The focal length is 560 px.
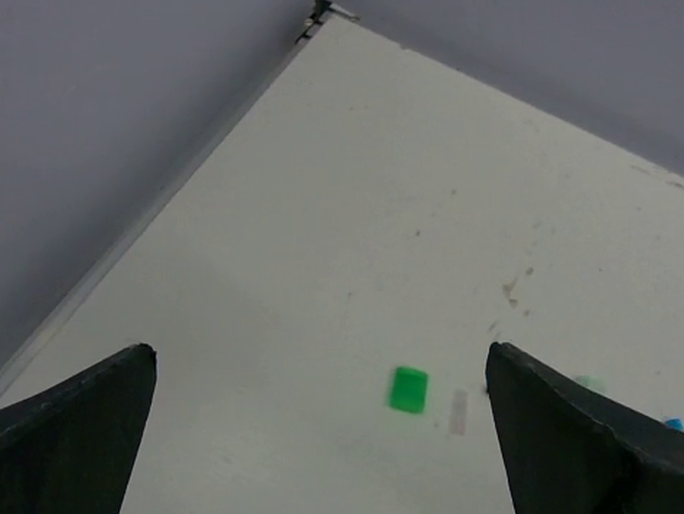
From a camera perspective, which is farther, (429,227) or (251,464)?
(429,227)

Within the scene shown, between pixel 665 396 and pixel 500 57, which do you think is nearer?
pixel 665 396

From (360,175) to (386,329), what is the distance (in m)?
0.16

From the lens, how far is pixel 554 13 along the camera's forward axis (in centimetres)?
54.5

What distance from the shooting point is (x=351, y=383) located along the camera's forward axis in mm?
432

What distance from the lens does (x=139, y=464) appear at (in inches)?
15.22

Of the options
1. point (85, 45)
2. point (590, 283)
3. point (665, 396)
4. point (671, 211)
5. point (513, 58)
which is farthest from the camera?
point (513, 58)

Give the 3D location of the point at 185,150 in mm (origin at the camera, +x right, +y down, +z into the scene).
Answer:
(-155, -105, 562)

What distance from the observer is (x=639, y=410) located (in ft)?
1.47

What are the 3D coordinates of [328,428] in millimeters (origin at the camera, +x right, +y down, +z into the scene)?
(-10, 126, 412)

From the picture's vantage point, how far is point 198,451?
0.40m

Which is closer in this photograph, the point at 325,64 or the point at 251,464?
the point at 251,464

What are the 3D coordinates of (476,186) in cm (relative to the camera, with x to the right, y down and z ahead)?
(13.1, -6.8, 54.4)

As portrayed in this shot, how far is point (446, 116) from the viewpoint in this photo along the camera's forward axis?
587 mm

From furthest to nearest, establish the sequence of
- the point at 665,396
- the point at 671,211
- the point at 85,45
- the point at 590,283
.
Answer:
the point at 671,211, the point at 590,283, the point at 665,396, the point at 85,45

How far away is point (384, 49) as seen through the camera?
0.63 meters

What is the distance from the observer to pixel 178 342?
1.420 feet

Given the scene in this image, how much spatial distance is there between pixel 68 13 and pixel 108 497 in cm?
33.0

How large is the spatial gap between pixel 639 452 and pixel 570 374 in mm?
409

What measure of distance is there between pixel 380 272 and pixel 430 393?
0.11 metres

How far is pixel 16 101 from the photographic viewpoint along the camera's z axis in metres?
0.35

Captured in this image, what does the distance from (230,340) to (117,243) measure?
143mm

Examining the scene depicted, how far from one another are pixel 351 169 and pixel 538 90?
246 mm
